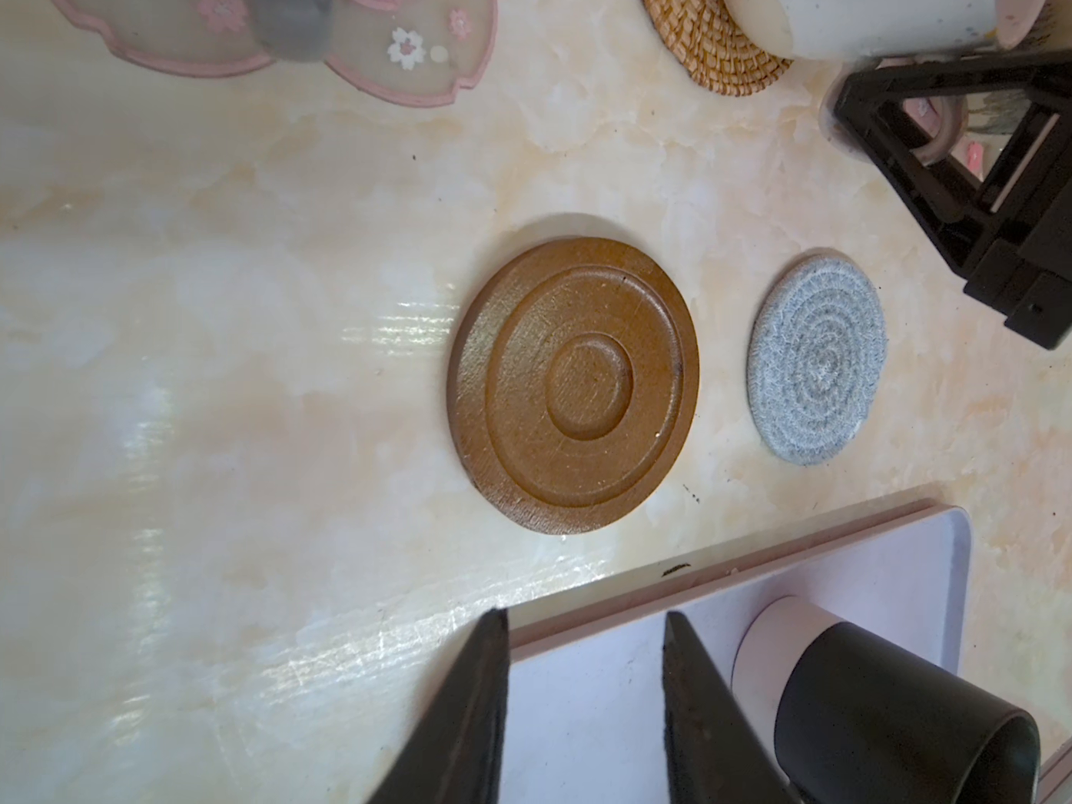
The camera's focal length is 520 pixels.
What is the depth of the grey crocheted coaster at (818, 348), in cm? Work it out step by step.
True size ≈ 10.6 cm
Edges: (786, 460), (843, 258)
Size in pixels = sqrt((843 - 786)^2 + (460 - 258)^2) = 210 px
Depth = focal length * true size / size in pixels = 520 * 10.6 / 210 = 26.2 cm
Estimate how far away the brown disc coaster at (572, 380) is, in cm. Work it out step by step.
True size ≈ 10.7 cm
Edges: (572, 238), (572, 532)
Size in pixels = 532 - 238 = 294 px
Depth = focal length * true size / size in pixels = 520 * 10.7 / 294 = 18.9 cm
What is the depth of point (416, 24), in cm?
16.8
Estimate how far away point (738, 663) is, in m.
0.27
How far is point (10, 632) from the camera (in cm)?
13.5
